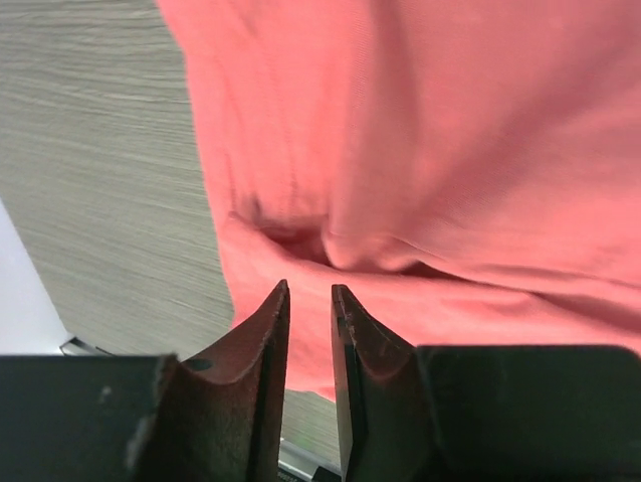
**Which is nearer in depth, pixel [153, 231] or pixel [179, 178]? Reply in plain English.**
Pixel [179, 178] sits closer.

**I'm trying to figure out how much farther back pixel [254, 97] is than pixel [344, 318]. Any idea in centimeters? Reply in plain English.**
It's 6.9 cm farther away.

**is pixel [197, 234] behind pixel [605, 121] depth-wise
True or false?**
True

